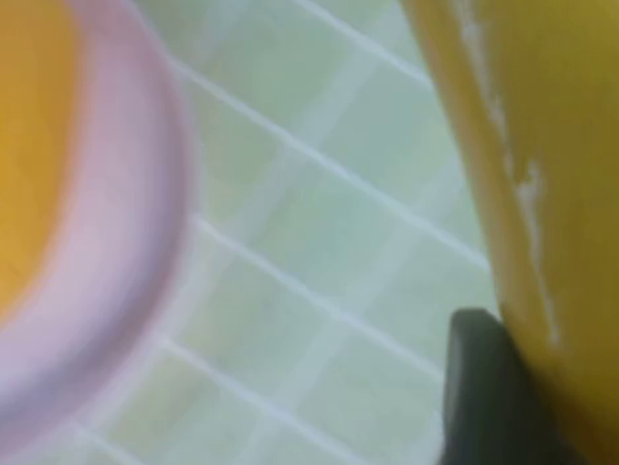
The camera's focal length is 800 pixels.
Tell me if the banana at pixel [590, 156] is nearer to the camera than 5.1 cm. No
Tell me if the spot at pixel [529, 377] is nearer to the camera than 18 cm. Yes
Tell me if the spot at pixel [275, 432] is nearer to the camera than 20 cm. No
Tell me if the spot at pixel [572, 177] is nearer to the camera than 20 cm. Yes
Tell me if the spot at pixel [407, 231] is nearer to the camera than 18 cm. No
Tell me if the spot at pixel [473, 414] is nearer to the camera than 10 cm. Yes
